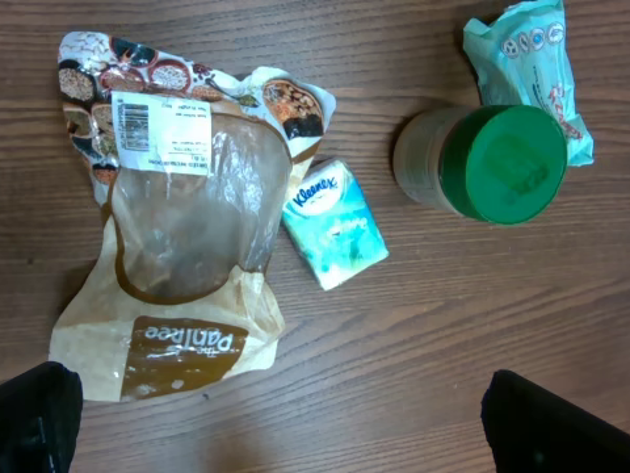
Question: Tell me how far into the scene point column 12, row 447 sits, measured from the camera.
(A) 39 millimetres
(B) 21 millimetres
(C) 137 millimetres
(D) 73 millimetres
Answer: (D) 73 millimetres

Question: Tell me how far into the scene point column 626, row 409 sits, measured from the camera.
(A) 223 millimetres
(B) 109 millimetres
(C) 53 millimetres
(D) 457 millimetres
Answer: (D) 457 millimetres

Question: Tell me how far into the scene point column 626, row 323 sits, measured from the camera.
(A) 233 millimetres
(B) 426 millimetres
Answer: (B) 426 millimetres

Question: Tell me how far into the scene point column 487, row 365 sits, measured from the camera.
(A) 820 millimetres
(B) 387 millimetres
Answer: (B) 387 millimetres

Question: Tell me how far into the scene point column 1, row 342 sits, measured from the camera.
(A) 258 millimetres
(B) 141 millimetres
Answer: (A) 258 millimetres

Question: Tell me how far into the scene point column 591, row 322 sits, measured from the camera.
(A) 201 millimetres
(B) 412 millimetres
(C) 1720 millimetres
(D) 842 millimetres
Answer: (B) 412 millimetres

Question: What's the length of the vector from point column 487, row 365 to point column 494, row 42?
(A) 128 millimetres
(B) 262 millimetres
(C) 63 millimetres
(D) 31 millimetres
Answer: (B) 262 millimetres

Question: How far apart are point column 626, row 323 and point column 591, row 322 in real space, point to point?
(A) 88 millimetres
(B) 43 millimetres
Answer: (B) 43 millimetres

